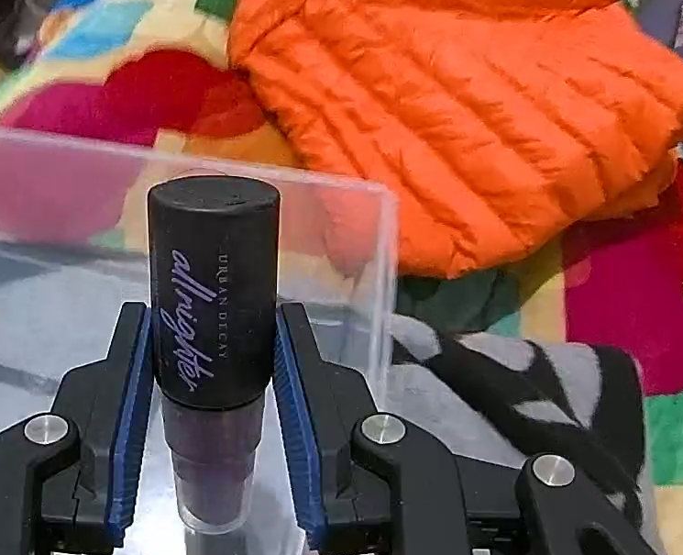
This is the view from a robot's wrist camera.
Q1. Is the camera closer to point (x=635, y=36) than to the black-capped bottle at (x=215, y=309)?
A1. nope

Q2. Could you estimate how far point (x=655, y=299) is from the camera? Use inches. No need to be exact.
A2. 18 in

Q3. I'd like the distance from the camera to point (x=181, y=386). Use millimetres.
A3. 109 mm

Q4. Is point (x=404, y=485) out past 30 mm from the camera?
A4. yep

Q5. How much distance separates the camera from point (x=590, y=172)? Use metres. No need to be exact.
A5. 0.41 m

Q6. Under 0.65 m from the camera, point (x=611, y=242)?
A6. yep

